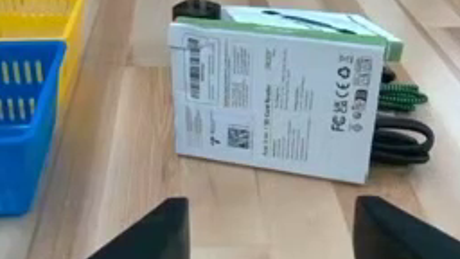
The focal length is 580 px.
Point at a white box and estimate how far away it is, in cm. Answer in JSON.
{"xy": [275, 87], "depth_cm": 32.4}
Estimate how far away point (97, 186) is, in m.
0.340
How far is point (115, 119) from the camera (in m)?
0.401
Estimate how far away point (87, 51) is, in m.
0.491
